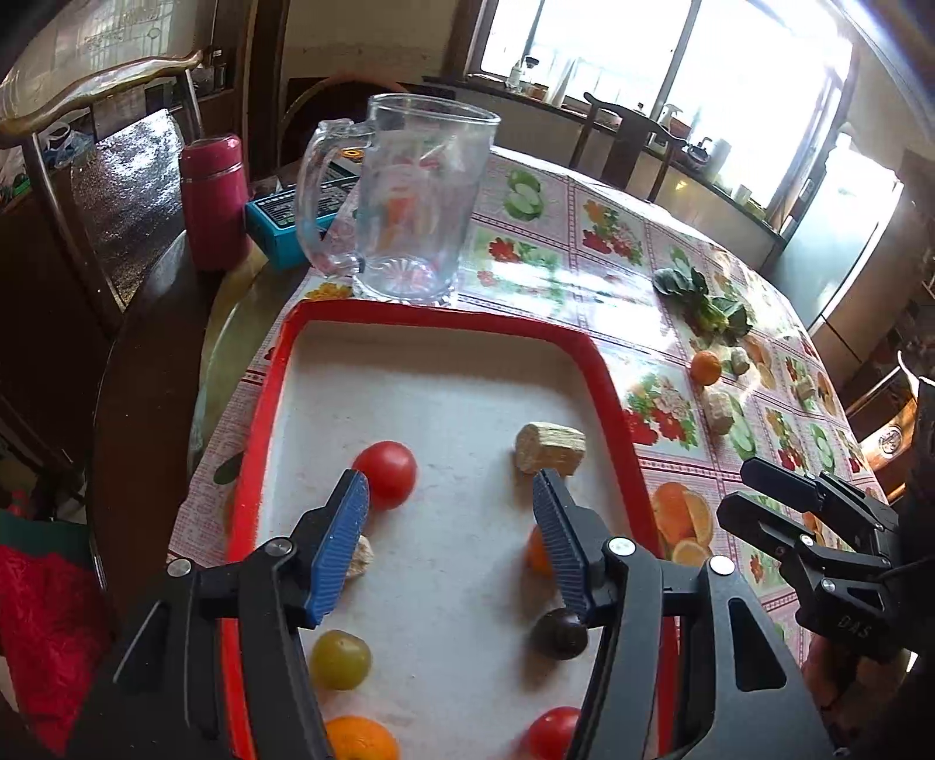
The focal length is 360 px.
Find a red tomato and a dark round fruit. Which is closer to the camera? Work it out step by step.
Red tomato: at (389, 471), depth ≈ 15.8 cm
Dark round fruit: at (560, 633), depth ≈ 12.8 cm
Depths: 12.8 < 15.8
Closer: dark round fruit
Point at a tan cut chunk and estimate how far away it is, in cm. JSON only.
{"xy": [550, 448], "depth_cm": 18.4}
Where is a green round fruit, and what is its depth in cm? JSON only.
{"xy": [340, 658], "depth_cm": 10.5}
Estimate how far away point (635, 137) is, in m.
1.03
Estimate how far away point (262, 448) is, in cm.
15.5
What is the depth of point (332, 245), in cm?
26.4
